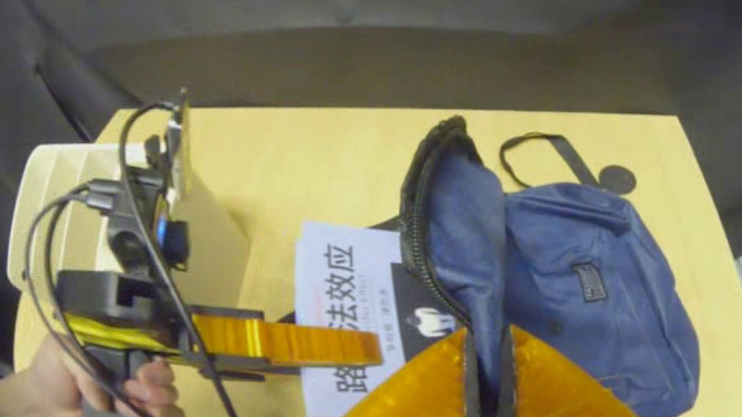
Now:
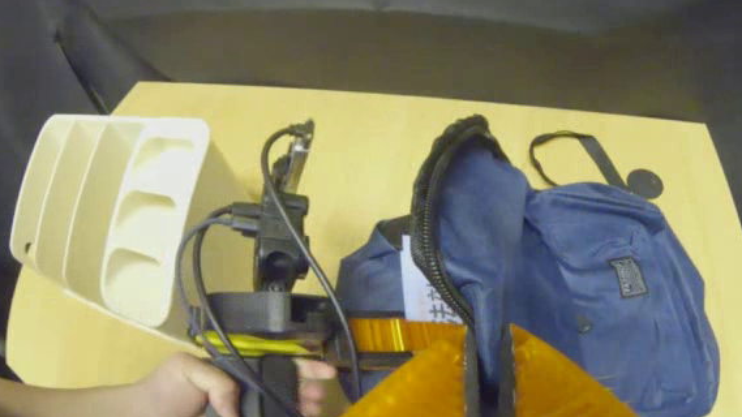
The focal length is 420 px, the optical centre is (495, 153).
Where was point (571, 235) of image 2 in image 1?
[539, 239]
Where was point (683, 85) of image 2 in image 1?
[650, 78]
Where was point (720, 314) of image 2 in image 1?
[703, 307]
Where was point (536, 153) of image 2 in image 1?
[507, 156]
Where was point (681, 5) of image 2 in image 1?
[638, 0]
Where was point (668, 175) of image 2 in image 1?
[641, 169]
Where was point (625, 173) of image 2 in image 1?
[596, 171]
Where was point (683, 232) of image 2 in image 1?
[659, 227]
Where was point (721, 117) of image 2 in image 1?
[692, 108]
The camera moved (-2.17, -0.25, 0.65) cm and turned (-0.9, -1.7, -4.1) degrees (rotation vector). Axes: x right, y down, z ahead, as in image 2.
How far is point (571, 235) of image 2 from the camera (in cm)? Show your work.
Match in image 1: (539, 239)
Lens distortion: too large to triangulate
Depth by eye ≈ 41.5 cm
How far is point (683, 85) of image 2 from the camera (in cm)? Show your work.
Match in image 1: (650, 78)
Lens distortion: too large to triangulate
Depth by eye ≈ 55.6 cm
